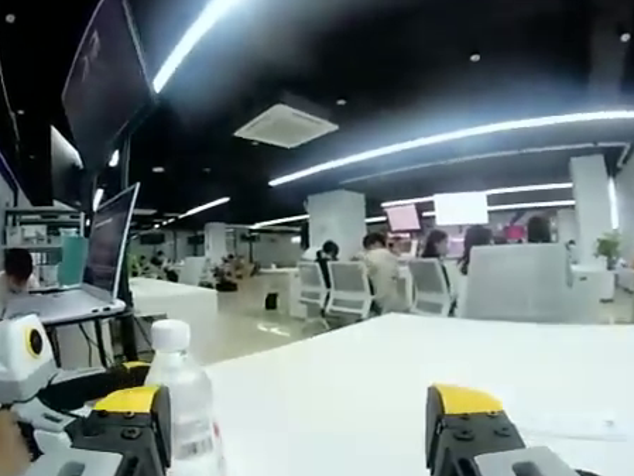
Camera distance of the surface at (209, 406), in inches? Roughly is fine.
It's about 8 inches away.
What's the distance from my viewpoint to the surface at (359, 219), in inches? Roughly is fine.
Roughly 203 inches from the viewpoint.
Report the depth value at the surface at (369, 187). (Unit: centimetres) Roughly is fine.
Somewhere near 529 centimetres.
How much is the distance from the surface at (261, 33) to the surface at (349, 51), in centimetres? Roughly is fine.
Close to 84 centimetres.
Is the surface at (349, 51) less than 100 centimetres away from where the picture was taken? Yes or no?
no
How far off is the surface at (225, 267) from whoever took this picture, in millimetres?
The camera is 5127 millimetres from the surface at (225, 267).
